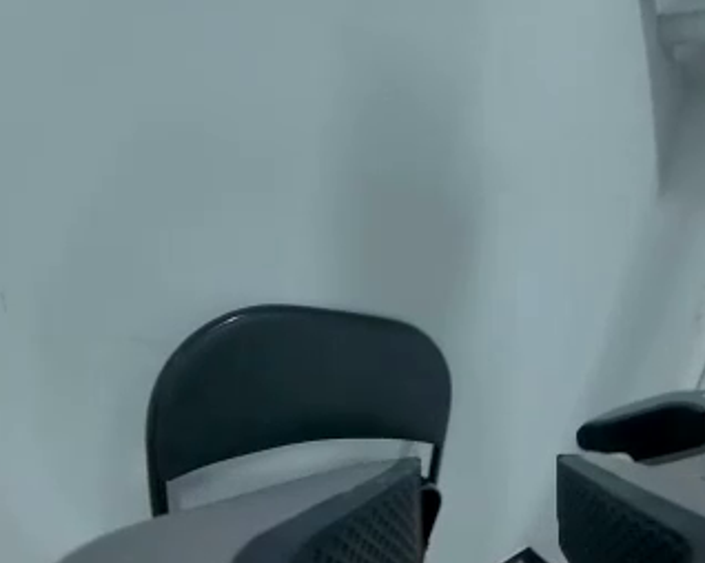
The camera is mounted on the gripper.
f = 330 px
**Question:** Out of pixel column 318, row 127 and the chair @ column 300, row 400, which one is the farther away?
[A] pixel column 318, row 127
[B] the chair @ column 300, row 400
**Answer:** B

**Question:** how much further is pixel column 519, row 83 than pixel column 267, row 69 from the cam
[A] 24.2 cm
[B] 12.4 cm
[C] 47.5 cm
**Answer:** B

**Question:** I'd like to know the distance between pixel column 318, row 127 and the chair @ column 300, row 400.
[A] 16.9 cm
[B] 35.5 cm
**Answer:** B

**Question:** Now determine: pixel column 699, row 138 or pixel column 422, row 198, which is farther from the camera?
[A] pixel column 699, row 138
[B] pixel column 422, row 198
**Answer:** A

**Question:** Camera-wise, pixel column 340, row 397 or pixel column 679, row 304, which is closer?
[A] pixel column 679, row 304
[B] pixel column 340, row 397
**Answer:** B

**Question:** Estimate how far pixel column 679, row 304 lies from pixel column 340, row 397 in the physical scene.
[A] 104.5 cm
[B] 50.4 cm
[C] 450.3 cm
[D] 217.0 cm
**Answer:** A

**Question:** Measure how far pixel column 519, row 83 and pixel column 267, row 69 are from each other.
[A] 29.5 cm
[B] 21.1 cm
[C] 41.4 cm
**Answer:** C

